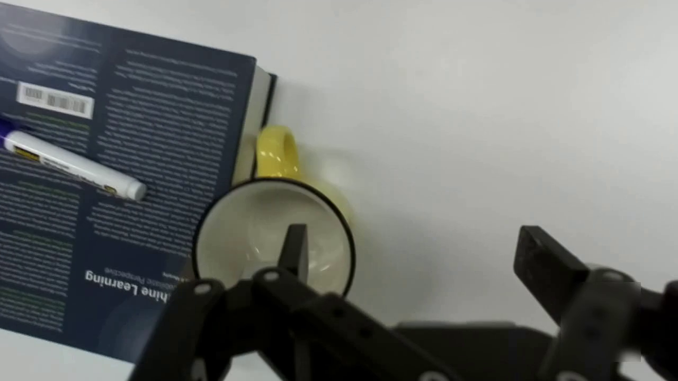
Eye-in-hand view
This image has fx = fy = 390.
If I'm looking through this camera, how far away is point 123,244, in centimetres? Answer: 27.7 cm
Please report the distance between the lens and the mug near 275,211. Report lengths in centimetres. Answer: 24.3 cm
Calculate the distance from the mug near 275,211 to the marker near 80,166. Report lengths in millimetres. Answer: 136 mm
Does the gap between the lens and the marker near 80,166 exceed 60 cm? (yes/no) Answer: No
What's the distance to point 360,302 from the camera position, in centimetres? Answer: 31.3 cm
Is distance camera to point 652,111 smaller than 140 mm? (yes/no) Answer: No
